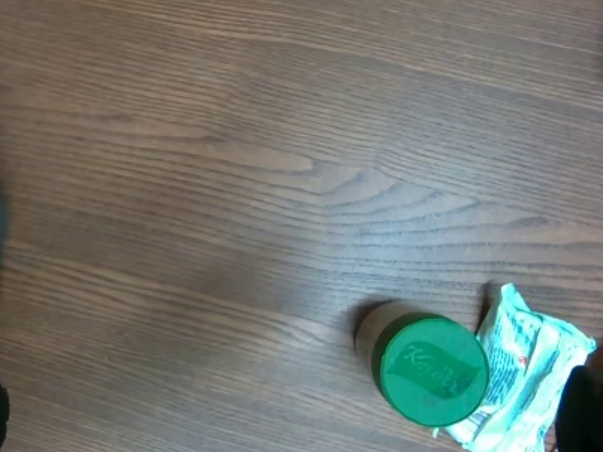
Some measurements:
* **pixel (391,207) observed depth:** 39cm
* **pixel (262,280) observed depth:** 38cm
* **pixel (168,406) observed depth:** 37cm
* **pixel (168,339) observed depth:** 37cm
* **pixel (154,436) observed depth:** 37cm
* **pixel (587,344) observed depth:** 35cm
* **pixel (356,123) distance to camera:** 39cm
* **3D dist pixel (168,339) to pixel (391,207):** 20cm
